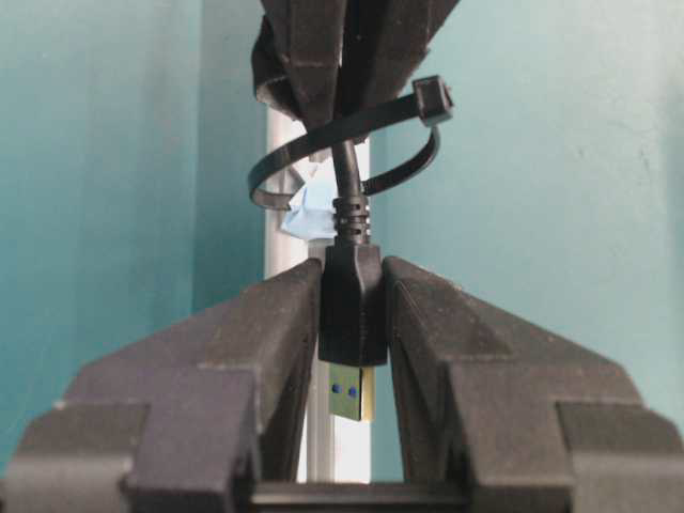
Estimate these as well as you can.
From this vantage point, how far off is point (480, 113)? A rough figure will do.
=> about 24 centimetres
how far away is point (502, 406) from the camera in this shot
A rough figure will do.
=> about 7 centimetres
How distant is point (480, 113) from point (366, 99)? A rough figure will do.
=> about 9 centimetres
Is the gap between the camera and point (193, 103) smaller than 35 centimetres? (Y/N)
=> Y
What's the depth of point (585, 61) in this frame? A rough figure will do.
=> about 24 centimetres
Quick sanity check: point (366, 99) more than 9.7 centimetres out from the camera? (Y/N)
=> Y
